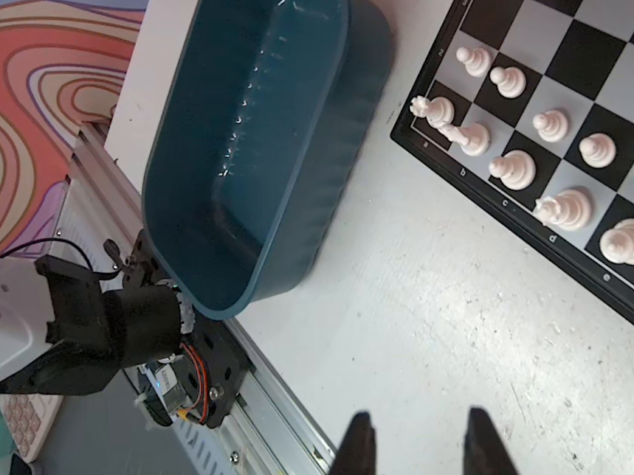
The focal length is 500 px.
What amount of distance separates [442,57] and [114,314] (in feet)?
1.09

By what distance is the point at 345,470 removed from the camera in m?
0.08

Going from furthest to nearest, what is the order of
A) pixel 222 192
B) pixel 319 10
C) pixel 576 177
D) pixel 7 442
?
pixel 7 442 > pixel 222 192 > pixel 319 10 > pixel 576 177

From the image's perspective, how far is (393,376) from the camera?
34.6 cm

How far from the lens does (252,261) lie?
43.7cm

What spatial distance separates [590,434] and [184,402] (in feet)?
1.16

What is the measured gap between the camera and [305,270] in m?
0.39

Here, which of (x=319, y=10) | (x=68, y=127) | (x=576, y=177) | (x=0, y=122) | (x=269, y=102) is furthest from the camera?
(x=68, y=127)

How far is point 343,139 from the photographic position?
335 millimetres

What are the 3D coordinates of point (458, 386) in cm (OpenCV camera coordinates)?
(8.9, 8.4, 31.1)

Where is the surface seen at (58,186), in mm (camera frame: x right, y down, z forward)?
(-325, -71, 722)

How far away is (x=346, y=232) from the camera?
0.38 m

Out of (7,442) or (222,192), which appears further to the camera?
(7,442)

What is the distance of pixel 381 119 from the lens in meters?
0.35

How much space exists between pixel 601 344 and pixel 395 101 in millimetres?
193

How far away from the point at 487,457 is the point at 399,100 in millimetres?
284

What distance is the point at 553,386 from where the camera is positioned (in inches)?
10.49

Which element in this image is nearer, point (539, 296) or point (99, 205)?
point (539, 296)

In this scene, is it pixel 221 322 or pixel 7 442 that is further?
pixel 7 442

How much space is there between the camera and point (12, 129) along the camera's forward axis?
0.65m

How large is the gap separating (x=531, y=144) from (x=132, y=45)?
0.57m

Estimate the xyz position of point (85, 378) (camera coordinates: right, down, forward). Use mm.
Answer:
(-169, 96, 444)

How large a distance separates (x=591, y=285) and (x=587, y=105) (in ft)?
0.28
